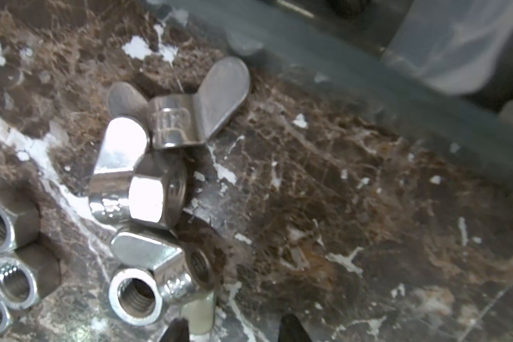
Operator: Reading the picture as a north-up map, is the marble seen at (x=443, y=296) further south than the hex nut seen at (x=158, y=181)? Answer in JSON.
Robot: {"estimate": "yes"}
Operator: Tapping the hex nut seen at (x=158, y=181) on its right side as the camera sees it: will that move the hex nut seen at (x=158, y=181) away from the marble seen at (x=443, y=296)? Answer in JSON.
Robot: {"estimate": "yes"}
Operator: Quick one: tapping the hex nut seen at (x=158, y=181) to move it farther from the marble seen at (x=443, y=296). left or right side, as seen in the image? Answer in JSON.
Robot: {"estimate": "right"}
